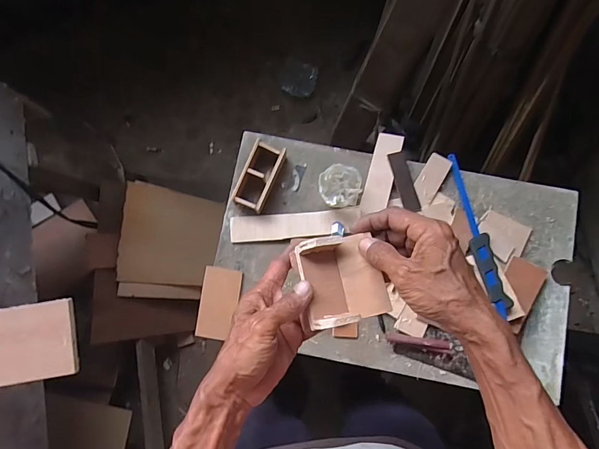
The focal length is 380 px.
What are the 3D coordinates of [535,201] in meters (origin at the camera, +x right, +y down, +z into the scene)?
(0.392, -0.038, 0.640)

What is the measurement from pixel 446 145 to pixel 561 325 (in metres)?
0.586

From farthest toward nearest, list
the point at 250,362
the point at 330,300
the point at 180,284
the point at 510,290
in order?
1. the point at 180,284
2. the point at 510,290
3. the point at 330,300
4. the point at 250,362

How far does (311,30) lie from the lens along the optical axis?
129.6 cm

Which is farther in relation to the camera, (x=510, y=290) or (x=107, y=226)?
(x=107, y=226)

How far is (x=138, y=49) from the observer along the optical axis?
1.226m

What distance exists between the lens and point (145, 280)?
1.010 metres

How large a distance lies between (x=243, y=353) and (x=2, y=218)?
1.710 feet

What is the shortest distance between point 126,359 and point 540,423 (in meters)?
1.057

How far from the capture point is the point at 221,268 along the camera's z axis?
63.3 cm

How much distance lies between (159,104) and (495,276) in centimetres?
111.7

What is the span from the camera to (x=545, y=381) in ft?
1.962

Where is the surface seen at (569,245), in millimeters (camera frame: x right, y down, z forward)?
(437, 35, 623)

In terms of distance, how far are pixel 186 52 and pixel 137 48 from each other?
0.152 meters

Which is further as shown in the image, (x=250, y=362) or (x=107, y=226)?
(x=107, y=226)

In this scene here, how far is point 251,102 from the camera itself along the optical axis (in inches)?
51.63

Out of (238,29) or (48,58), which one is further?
(48,58)

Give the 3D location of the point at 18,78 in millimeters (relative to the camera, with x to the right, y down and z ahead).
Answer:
(-1120, -580, 1534)

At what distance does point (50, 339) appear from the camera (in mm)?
449

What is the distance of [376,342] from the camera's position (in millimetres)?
613

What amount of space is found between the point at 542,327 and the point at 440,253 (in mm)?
426

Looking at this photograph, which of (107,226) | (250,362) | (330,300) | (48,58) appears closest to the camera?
(250,362)

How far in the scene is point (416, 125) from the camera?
114.7 cm
